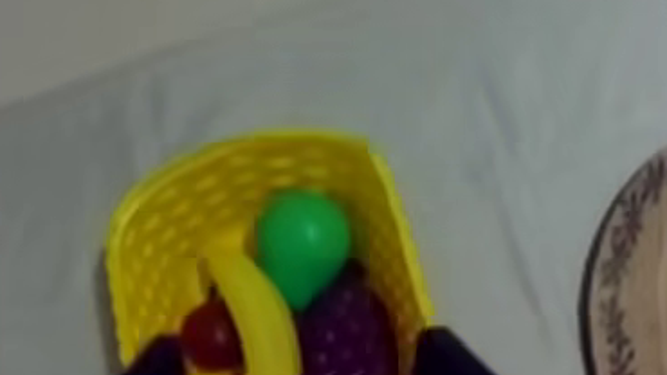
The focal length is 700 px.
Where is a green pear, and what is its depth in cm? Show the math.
Position in the image: (301, 246)
Endpoints: (265, 273), (338, 204)
Apparent span = √((338 − 265)² + (273 − 204)²) = 100 px
Actual span ≈ 7.0 cm
Distance from the camera = focal length × actual span / apparent span = 700 × 7.0 / 100 = 49.0 cm
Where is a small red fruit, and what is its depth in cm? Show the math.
Position in the image: (208, 332)
Endpoints: (200, 308), (218, 372)
Apparent span = √((218 − 200)² + (372 − 308)²) = 66 px
Actual span ≈ 4.8 cm
Distance from the camera = focal length × actual span / apparent span = 700 × 4.8 / 66 = 50.9 cm
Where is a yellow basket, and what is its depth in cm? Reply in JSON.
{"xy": [150, 247], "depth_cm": 46.2}
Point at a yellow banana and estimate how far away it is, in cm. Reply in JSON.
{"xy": [256, 339], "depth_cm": 45.6}
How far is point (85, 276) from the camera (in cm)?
55.9
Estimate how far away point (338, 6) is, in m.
0.639
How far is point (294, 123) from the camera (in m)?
0.595
